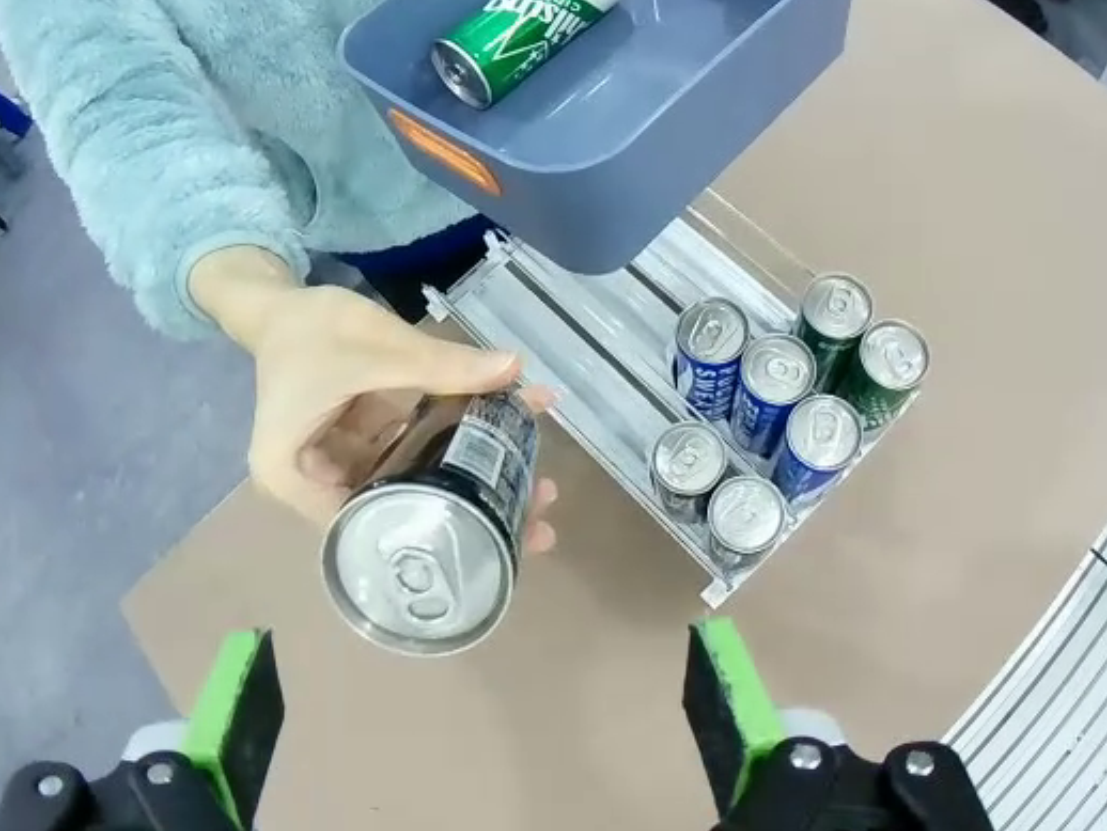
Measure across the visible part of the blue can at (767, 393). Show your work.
Real size ≈ 3.9 cm
Endpoints: (741, 380), (793, 406)
Size in pixels = √((793 - 741)² + (406 - 380)²) = 58 px
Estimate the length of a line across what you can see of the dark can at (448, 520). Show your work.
Real size ≈ 4.7 cm
Endpoints: (346, 502), (521, 534)
Size in pixels = √((521 - 346)² + (534 - 502)²) = 178 px
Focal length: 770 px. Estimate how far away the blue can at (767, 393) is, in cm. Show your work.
Depth = focal length · real size / size in pixels = 770 · 3.9 / 58 = 51.8 cm
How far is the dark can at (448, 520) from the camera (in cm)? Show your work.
Depth = focal length · real size / size in pixels = 770 · 4.7 / 178 = 20.3 cm
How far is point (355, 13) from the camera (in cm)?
51.5
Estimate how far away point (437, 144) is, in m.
0.367
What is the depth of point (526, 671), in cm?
60.3
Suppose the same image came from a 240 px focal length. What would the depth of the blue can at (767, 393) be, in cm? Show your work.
Depth = focal length · real size / size in pixels = 240 · 3.9 / 58 = 16.1 cm
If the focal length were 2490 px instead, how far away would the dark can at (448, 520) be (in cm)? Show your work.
Depth = focal length · real size / size in pixels = 2490 · 4.7 / 178 = 65.7 cm
